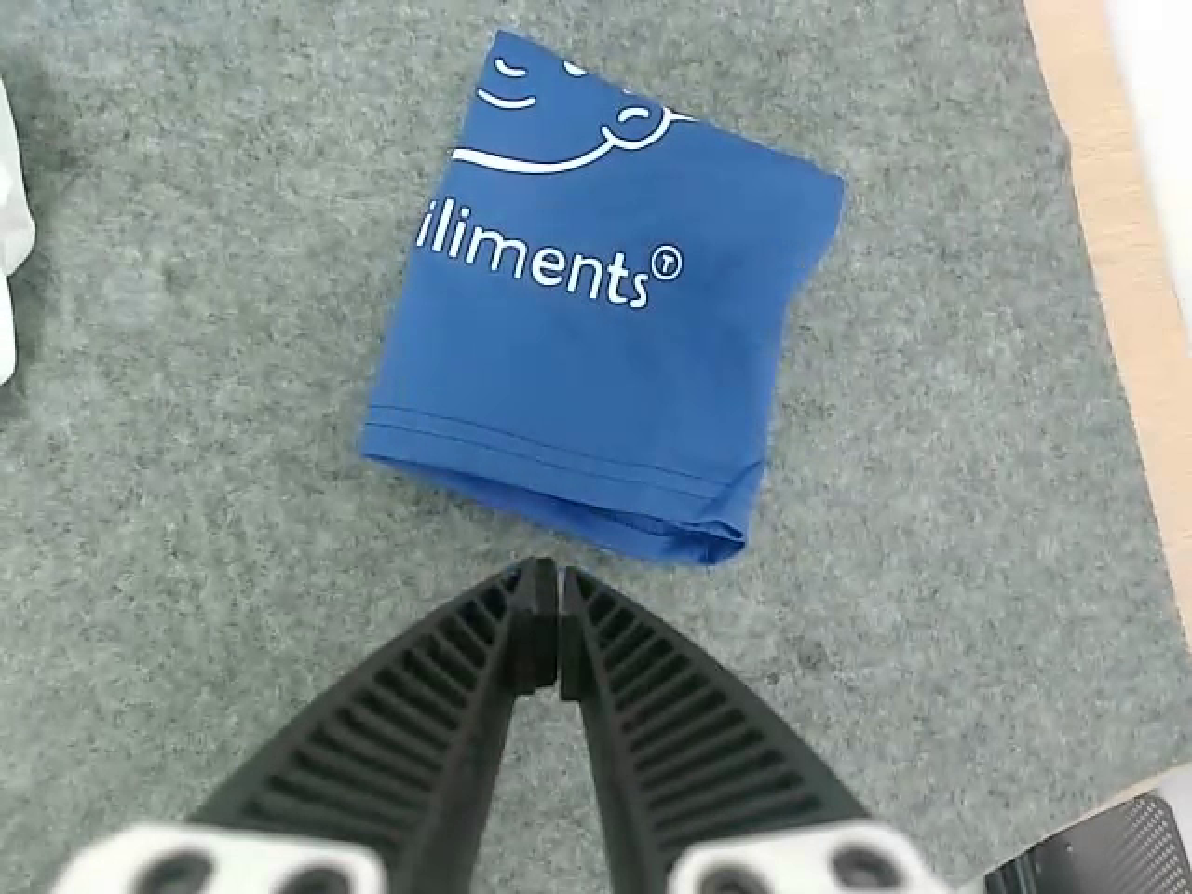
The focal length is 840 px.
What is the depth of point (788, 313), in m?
0.337
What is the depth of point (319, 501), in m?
0.283
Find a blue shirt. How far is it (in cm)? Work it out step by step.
Pixel: (596, 373)
Edges: (531, 519), (683, 116)
Apparent size = sqrt((683 - 531)**2 + (519 - 116)**2) = 431 px
Actual size ~ 15.4 cm
Distance = focal length * actual size / apparent size = 840 * 15.4 / 431 = 30.0 cm
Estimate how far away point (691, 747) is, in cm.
9.3
